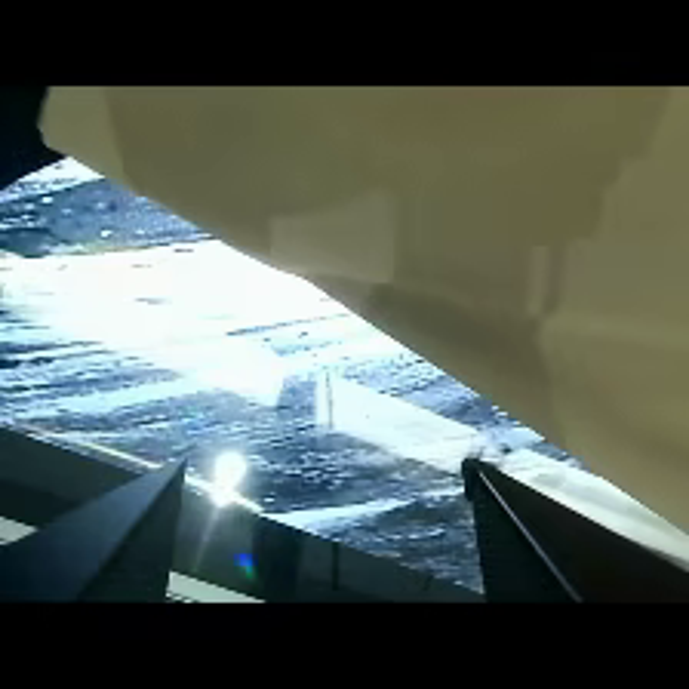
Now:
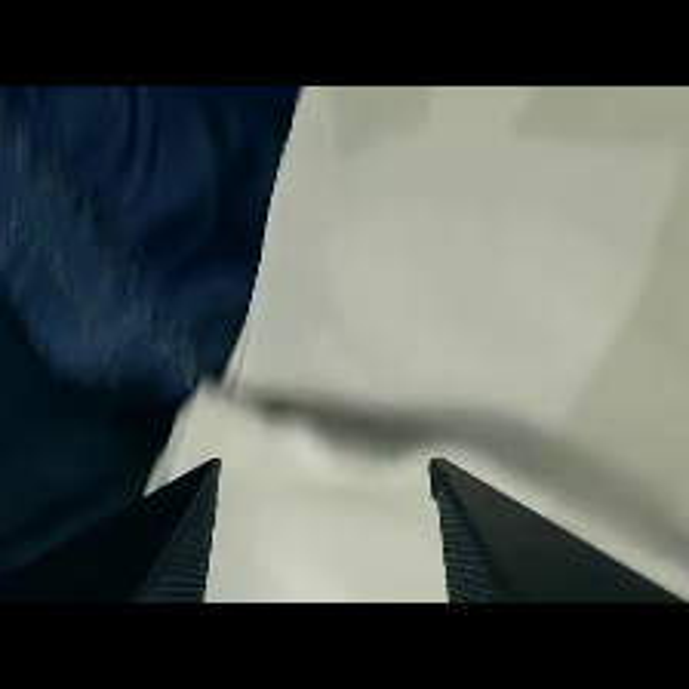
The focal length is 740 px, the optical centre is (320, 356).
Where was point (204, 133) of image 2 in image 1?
out of view
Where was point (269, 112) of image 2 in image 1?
out of view
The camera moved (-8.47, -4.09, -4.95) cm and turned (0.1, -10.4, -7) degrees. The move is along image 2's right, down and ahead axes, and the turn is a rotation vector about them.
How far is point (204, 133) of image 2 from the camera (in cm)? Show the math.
In image 1: out of view, so can't triangulate
Depth by eye ~ 24.7 cm
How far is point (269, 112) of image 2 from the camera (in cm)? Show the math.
In image 1: out of view, so can't triangulate
Depth by eye ~ 24.4 cm
